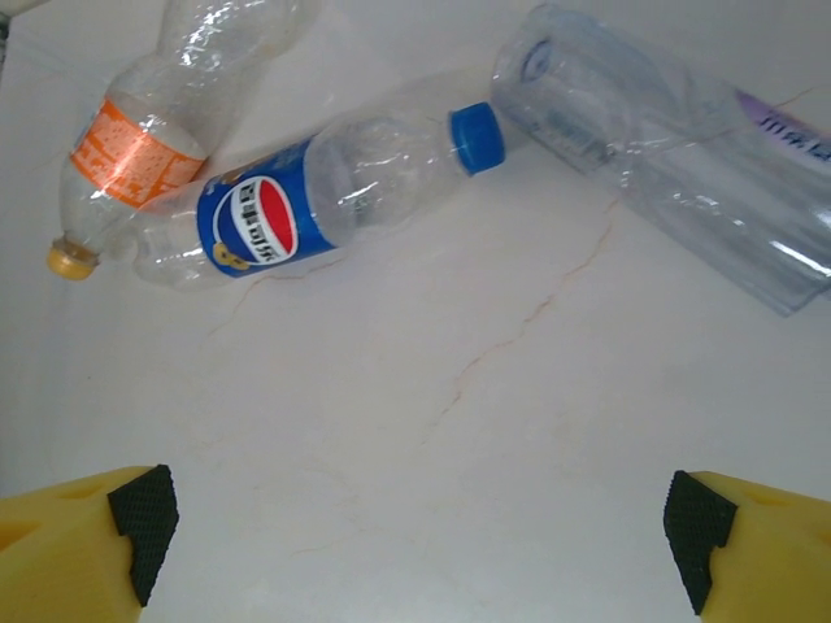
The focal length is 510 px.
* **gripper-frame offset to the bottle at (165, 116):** left 16 cm, then up 4 cm, then forward 27 cm
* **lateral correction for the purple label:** right
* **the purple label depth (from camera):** 16 cm
